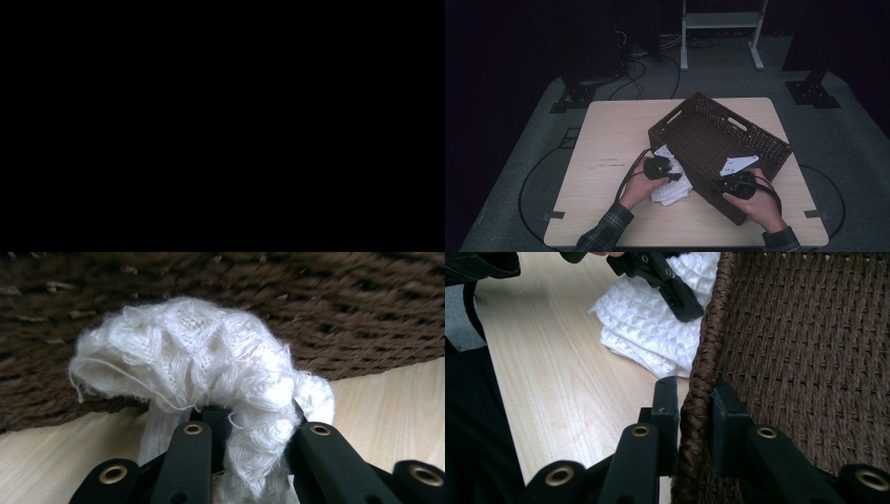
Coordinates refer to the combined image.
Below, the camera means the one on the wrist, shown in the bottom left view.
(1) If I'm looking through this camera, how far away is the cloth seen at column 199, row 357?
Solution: 6.8 cm
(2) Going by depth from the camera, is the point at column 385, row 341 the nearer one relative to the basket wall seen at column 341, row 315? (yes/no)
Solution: No
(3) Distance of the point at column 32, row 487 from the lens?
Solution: 11.4 cm
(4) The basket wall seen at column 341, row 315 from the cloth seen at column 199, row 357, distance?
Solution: 7.3 cm
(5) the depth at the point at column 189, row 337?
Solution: 6.5 cm
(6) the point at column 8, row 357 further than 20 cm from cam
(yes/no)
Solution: No
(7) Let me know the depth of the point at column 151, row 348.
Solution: 6.4 cm
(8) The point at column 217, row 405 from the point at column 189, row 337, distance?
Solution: 2.6 cm
